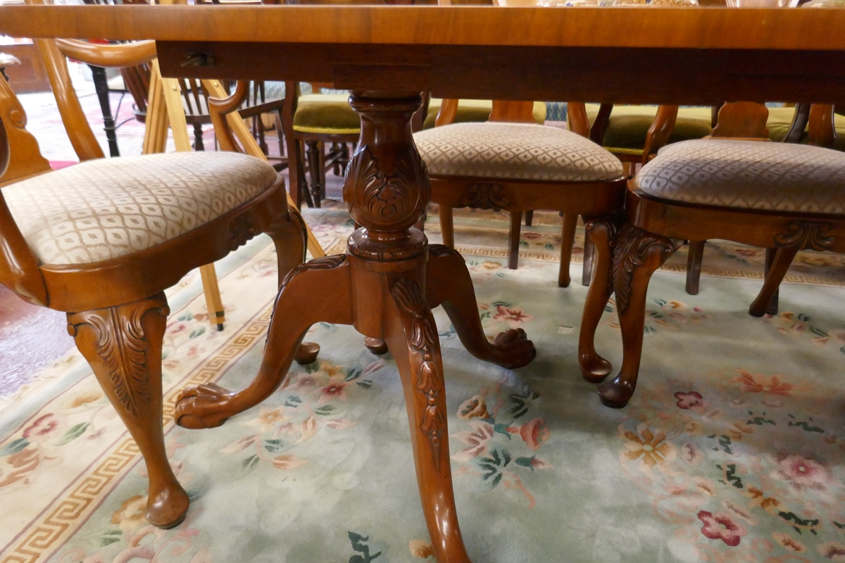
Question: Determine the physical width of the walnut dining chair seen at <520, 172>. Answer in meters. Roughly is fine. Tell me briefly.
Answer: Looks like 0.4 m.

Question: Where along the depth axis is the chair leg seen at <135, 388>, counting from the camera? Answer in meters. Roughly is fine. Tell me briefly.
Answer: It's 0.9 m away.

Question: Let me know the length of the chair leg seen at <135, 388>. Answer in meters. Roughly is fine. Tell me briefly.
Answer: That's around 0.3 m.

Question: Can the hand, opened 0.15 m, get around the ball and claw foot seen at <203, 406>? Return a boolean.
Answer: True

Question: what depth is the green upholstered seat seen at <639, 123> at
Answer in meters. Roughly is fine. Tell me briefly.
Answer: Maybe 2.2 m.

